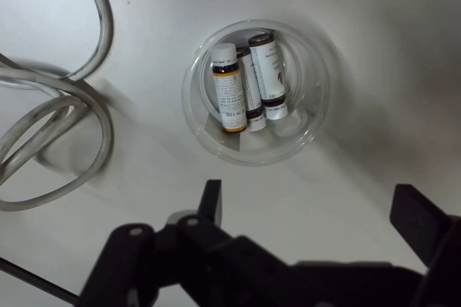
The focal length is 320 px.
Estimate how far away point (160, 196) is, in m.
0.369
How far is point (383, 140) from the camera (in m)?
0.362
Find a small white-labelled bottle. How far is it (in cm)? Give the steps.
Position in the image: (252, 95)
Endpoints: (245, 46), (257, 130)
Size in the image = sqrt((257 - 245)^2 + (130 - 46)^2) = 85 px
Physical size: about 8.0 cm
Depth = focal length * physical size / size in the image = 320 * 8.0 / 85 = 30.1 cm
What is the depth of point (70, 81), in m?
0.296
